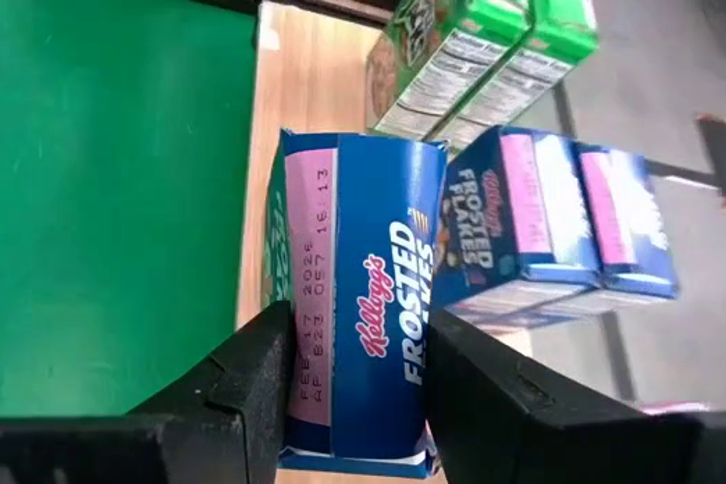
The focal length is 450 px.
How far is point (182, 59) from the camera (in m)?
0.354
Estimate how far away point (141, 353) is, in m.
0.275
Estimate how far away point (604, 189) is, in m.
0.200
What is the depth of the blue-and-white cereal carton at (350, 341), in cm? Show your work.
True span ≈ 6.9 cm
Edge pixels: (346, 472), (358, 133)
Apparent span = √((358 − 346)² + (472 − 133)²) = 339 px
Depth = focal length × true span / apparent span = 450 × 6.9 / 339 = 9.2 cm
